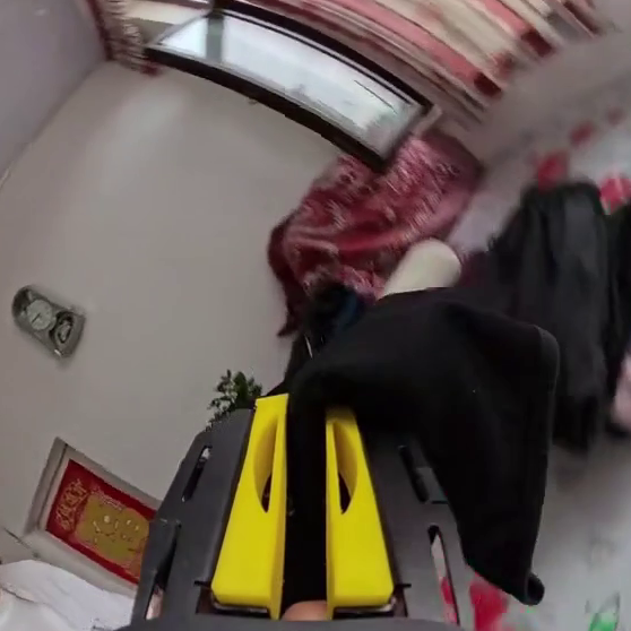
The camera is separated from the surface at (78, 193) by 1.50m.
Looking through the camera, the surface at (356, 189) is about 1.44m away.
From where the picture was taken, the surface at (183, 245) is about 1.60m away.
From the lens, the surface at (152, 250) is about 1.57m away.
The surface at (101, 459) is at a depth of 1.41m.
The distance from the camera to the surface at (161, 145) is 1.60m.
